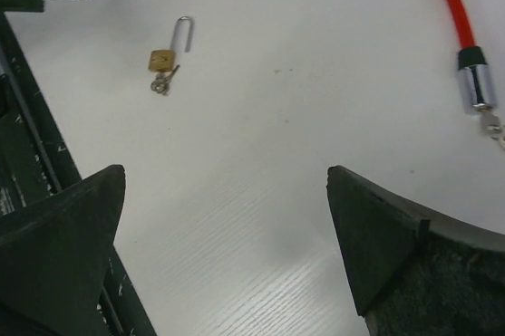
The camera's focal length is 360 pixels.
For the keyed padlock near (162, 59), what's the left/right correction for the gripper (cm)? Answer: left 8.1
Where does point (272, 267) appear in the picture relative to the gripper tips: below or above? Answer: below
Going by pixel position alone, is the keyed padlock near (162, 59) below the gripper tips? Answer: no
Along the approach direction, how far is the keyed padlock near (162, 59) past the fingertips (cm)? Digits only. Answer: 27.2
